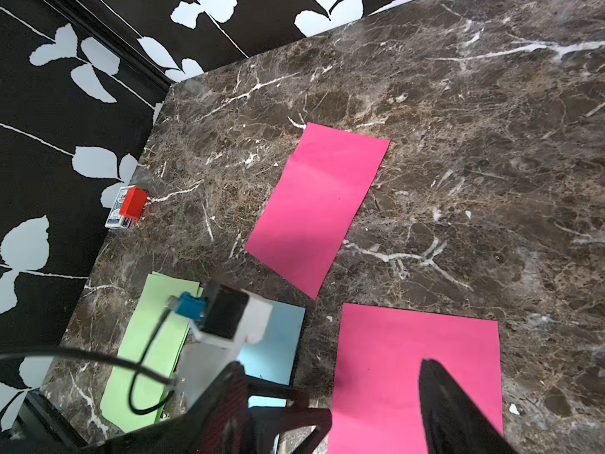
the pink sheet located at 295,240 side-to-side offset from the jaws: 0.047 m to the left.
TCP advance needed to reach the pink sheet located at 295,240: 0.259 m.
